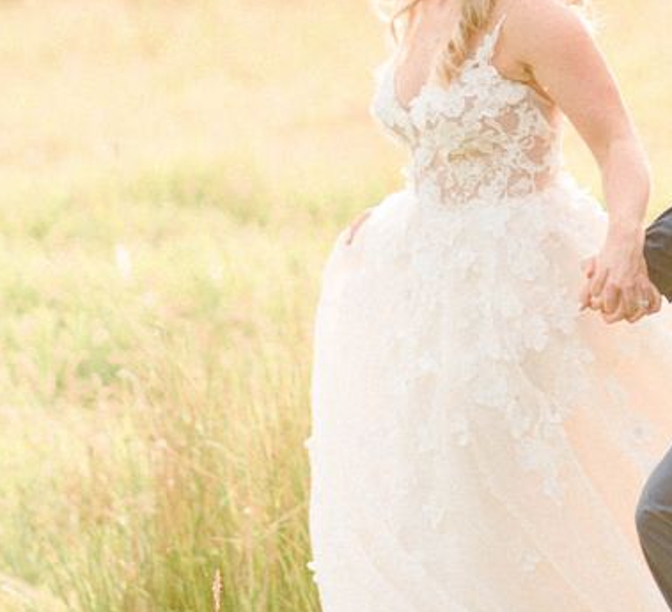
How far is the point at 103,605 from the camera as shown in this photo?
10.9 meters

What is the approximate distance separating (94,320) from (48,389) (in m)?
1.12

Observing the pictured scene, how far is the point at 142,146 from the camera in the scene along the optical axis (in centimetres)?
2170

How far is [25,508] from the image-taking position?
42.6 ft

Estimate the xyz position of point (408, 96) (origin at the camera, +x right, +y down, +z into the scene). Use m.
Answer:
(0.17, -0.48, 8.81)

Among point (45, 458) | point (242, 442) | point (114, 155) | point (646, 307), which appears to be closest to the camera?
point (646, 307)

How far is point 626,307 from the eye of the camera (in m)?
8.15

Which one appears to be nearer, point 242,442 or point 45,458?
point 242,442

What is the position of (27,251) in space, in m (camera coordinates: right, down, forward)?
(-1.46, -0.26, 18.21)

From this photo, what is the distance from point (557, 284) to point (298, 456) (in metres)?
2.05

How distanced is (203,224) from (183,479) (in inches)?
327

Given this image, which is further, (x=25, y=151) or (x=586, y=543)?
(x=25, y=151)

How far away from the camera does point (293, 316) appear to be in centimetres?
1226

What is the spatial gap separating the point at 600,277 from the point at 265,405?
2.84 meters

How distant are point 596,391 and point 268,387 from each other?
2.24m

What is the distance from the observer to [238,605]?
10.5 m

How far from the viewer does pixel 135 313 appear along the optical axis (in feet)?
53.3

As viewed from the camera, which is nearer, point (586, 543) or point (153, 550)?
point (586, 543)

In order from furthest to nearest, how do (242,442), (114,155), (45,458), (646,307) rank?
1. (114,155)
2. (45,458)
3. (242,442)
4. (646,307)

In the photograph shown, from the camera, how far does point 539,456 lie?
8648mm

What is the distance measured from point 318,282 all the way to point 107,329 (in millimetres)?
1800

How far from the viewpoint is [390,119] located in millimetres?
8868

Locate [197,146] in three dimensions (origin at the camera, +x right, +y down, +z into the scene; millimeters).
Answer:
(-760, -877, 21176)
